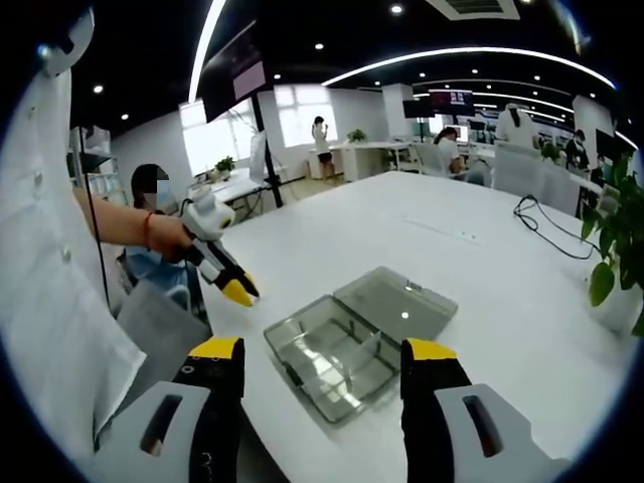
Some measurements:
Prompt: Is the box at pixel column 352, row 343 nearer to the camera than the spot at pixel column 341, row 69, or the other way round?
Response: The box at pixel column 352, row 343

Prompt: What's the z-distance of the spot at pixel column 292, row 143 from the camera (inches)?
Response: 189.1 in

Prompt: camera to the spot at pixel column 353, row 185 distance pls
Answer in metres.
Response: 1.044 m

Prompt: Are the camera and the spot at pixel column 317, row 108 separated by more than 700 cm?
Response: No

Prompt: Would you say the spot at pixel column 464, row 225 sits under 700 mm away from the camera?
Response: Yes

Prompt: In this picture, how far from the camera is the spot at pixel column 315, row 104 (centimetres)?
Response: 473.9 cm

